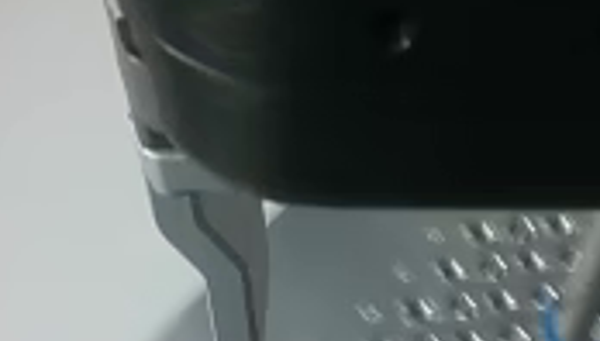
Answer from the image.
What's the range from the camera to pixel (560,280)? Report lengths in mm. Just the number.
346
Determine the distance from pixel (91,108) to pixel (525,339). Report lengths in mm. Just the number.
178
Pixel (101,201) is how far from the camera? Report lengths in mm. Just the number.
366
From where this photo was taken, how far away is pixel (477,280)? Report lengths in mm. Just the number.
345
Report the depth value at pixel (322,249). Report lengths in mm. Just the number.
353
